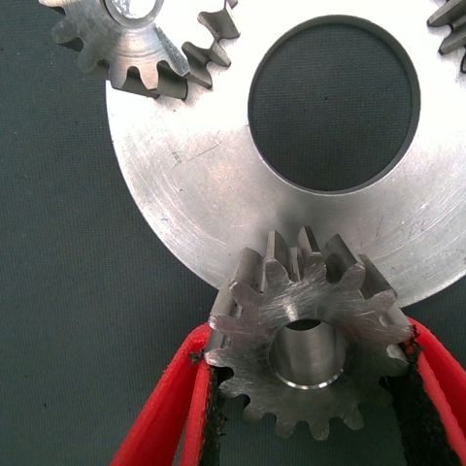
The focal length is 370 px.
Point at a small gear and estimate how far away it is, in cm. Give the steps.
Location: (299, 303)
Edge pixels: (221, 288), (382, 376)
Size in the image = sqrt((382 - 221)^2 + (376 - 288)^2) = 183 px
Actual size ≈ 3.8 cm
Depth = focal length * actual size / size in the image = 370 * 3.8 / 183 = 7.7 cm
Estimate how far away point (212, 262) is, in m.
0.126
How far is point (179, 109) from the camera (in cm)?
11.3
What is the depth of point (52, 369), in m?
0.151
